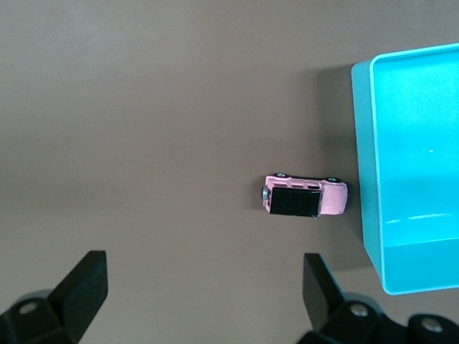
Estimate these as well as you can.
Input: Please say distance from gripper finger tip until the jeep at x=305, y=197.
Output: Around 35cm to the jeep at x=305, y=197.
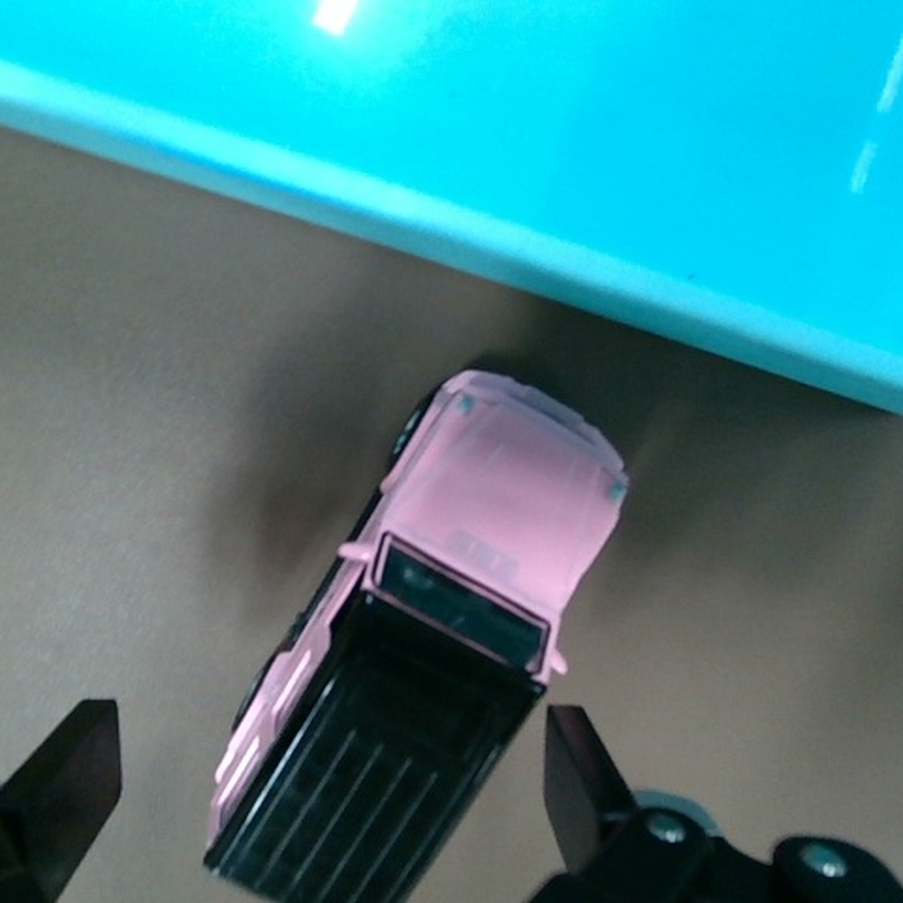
Input: Please say distance from gripper finger tip until the pink jeep toy at x=420, y=715.
Output: Around 4cm to the pink jeep toy at x=420, y=715.
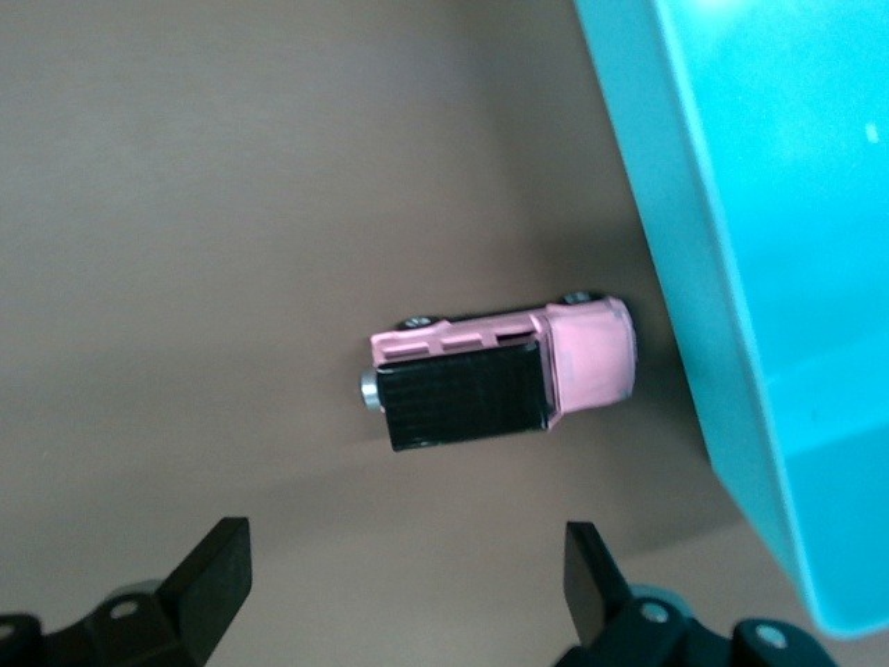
Input: Please say distance from gripper finger tip until the jeep at x=584, y=355.
Output: Around 12cm to the jeep at x=584, y=355.
